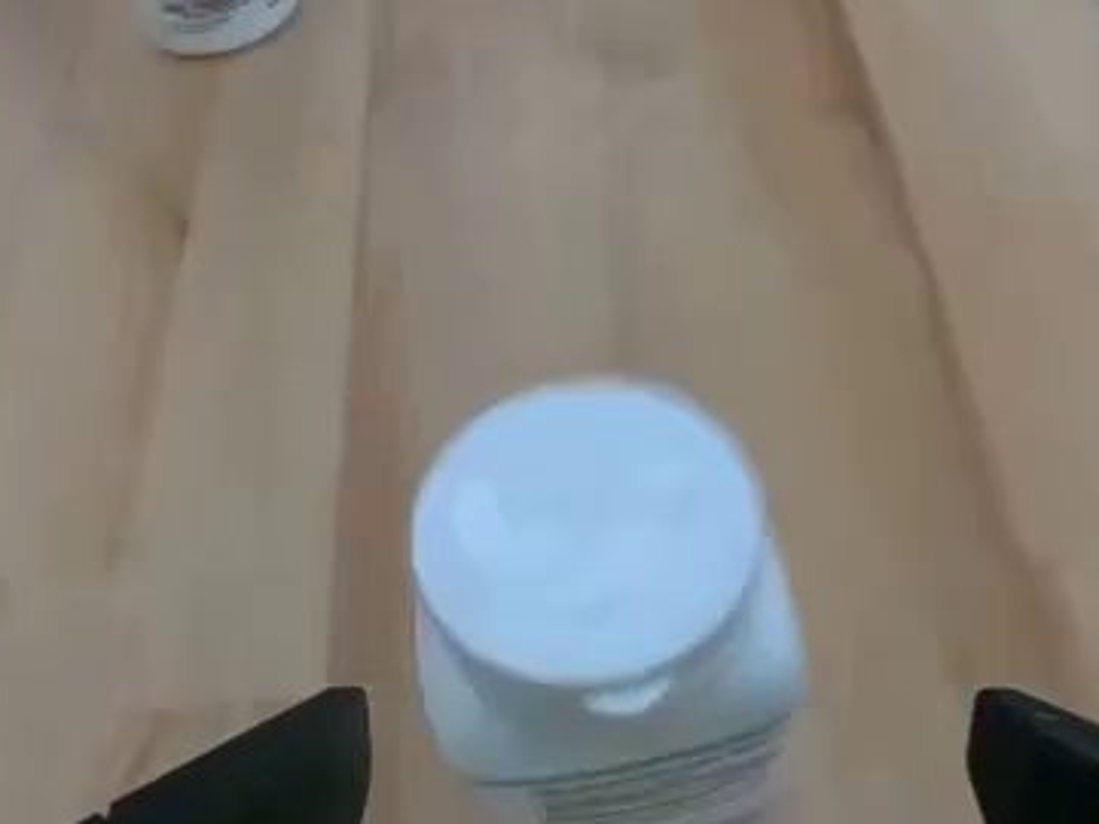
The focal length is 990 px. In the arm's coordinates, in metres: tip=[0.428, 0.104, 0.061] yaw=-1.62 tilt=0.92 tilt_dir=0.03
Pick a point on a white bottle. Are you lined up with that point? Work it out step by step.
White bottle: pixel (612, 666)
Where the gripper would land if lowered vertically: (685, 724)
Error right in the image ≈ -0.007 m
Error up in the image ≈ 0.002 m
Image right, in the arm's axes = (cos(yaw), sin(yaw)) = (cos(-1.62), sin(-1.62)) = (-0.049, -0.999)
Image up, in the arm's axes = (-sin(yaw), cos(yaw)) = (0.999, -0.049)
Move = error right × image right + error up × image up = -0.007 × (-0.049, -0.999) + 0.002 × (0.999, -0.049) = (0.002, 0.007) m
Target = tip + move = (0.428, 0.104) + (0.002, 0.007) = (0.430, 0.111) m
Distance to move = √(0.002² + 0.007²) = 0.007 m
Lined up (within 0.02 m)? 0.007 < 0.02, so yes
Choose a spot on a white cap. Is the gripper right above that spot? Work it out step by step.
White cap: pixel (590, 505)
Where the gripper would land if lowered vertically: (685, 724)
Error right in the image ≈ -0.009 m
Error up in the image ≈ 0.021 m
Image right, in the arm's axes = (cos(yaw), sin(yaw)) = (cos(-1.62), sin(-1.62)) = (-0.049, -0.999)
Image up, in the arm's axes = (-sin(yaw), cos(yaw)) = (0.999, -0.049)
Move = error right × image right + error up × image up = -0.009 × (-0.049, -0.999) + 0.021 × (0.999, -0.049) = (0.021, 0.008) m
Target = tip + move = (0.428, 0.104) + (0.021, 0.008) = (0.449, 0.112) m
Distance to move = √(0.021² + 0.008²) = 0.022 m
Lined up (within 0.02 m)? 0.022 ≥ 0.02, so no
